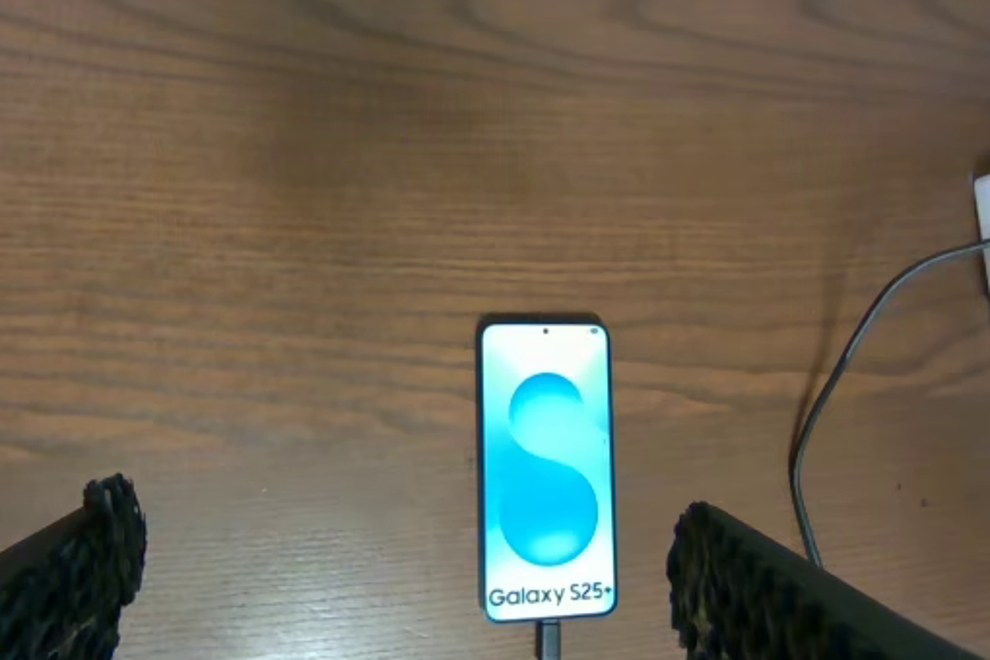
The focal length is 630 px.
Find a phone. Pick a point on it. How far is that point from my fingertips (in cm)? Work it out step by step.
Where the fingertips would meet: at (399, 542), depth ~ 9.5 cm
Phone: at (542, 350), depth ~ 34.3 cm
Ahead = object depth - fingertip depth = 34.3 - 9.5 = 24.8 cm
Right of the fingertips ~ 7.5 cm
Down from the fingertips ~ -1.7 cm
Distance = sqrt(ahead**2 + right**2 + down**2) = sqrt(24.8**2 + 7.5**2 + (-1.7)**2) = 26.0 cm
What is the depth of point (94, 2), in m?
0.33
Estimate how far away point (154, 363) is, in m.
0.32
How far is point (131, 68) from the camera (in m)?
0.33
